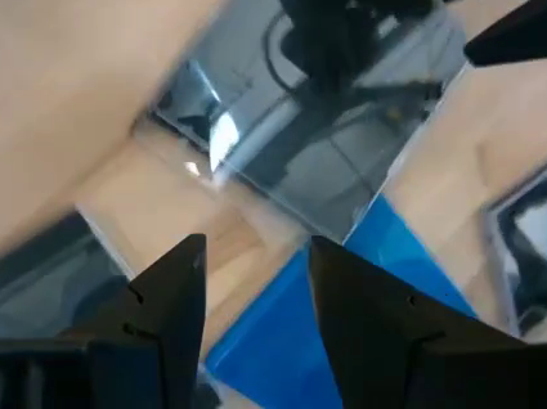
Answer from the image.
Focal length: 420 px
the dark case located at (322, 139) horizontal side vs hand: Right
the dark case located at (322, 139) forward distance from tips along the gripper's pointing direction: 0.116 m
